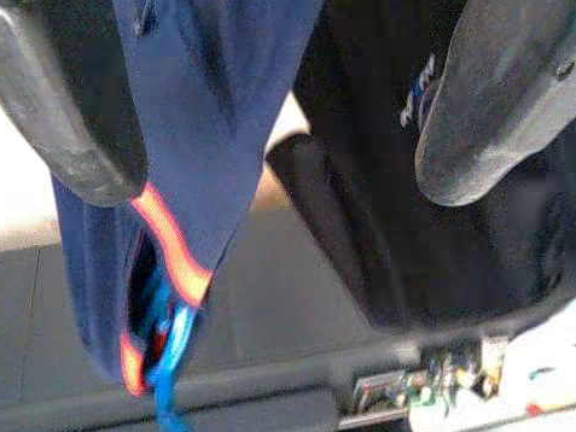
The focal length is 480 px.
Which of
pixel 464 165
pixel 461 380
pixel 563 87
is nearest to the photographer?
pixel 563 87

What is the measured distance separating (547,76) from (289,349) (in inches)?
33.32

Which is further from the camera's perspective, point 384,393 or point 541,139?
point 384,393

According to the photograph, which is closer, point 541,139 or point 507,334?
point 541,139

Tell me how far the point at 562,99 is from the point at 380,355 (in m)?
0.899

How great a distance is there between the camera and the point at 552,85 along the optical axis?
64mm

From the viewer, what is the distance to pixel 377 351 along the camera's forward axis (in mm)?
894

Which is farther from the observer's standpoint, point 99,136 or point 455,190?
point 455,190

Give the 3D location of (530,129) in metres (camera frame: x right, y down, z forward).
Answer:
(0.036, -0.013, 0.071)

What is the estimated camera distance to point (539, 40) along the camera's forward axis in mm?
63

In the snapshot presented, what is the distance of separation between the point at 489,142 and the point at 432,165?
0.072 ft

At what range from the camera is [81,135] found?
70 millimetres

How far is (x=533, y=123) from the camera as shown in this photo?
7.0cm

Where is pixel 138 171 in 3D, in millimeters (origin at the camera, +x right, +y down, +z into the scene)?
(-29, -9, 94)

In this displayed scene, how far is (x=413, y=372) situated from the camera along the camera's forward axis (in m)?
0.984

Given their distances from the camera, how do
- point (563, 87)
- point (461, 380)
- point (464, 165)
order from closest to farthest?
point (563, 87) → point (464, 165) → point (461, 380)

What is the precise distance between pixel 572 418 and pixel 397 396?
1016 mm

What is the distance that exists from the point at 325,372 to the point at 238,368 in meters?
0.175

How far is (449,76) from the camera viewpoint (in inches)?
3.57

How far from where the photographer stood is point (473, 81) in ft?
0.260

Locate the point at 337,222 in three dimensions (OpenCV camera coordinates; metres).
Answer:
(0.041, 0.005, 0.405)

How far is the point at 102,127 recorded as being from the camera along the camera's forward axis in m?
0.074

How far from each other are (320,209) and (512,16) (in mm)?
354
